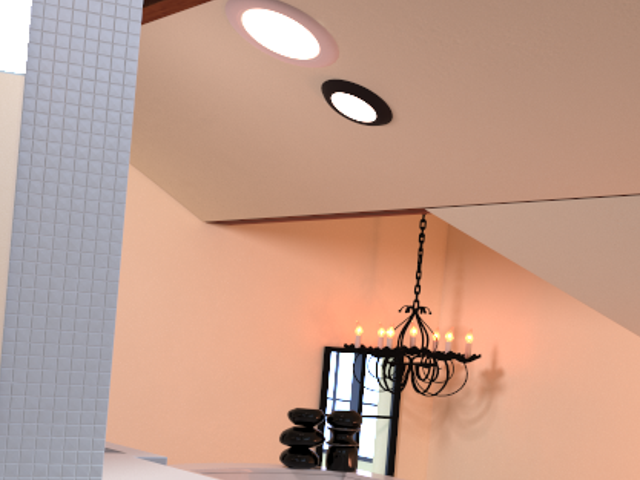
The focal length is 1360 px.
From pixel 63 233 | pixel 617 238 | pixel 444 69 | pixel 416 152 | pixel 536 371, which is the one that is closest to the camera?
pixel 63 233

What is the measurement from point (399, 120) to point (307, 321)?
7.07ft

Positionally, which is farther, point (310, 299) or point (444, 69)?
point (310, 299)

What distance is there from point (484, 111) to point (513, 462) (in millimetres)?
2621

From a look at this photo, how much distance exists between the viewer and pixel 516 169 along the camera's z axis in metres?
4.08

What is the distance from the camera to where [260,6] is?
3.89 m

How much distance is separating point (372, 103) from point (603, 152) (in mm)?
721

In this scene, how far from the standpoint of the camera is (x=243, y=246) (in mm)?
5994

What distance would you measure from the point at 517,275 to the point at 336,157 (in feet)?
6.01

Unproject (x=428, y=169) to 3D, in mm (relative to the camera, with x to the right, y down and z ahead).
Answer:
(340, -221, 4368)

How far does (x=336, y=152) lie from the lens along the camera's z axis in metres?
4.60

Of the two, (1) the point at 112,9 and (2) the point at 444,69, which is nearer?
(1) the point at 112,9

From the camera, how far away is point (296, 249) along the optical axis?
615cm

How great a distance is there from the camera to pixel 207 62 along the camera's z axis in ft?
14.5

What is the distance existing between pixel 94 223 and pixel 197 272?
13.3ft

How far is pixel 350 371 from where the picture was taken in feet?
20.7

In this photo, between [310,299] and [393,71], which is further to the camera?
[310,299]

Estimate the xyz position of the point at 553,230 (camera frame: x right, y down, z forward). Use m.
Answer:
(0.70, -0.02, 4.21)

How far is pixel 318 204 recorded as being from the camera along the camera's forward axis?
5068 millimetres

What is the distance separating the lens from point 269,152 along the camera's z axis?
487 cm

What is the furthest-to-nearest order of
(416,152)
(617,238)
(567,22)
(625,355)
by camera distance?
(625,355), (416,152), (617,238), (567,22)

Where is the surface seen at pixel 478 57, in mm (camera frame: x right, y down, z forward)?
(408, -474, 3642)

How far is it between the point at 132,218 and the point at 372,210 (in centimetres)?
127
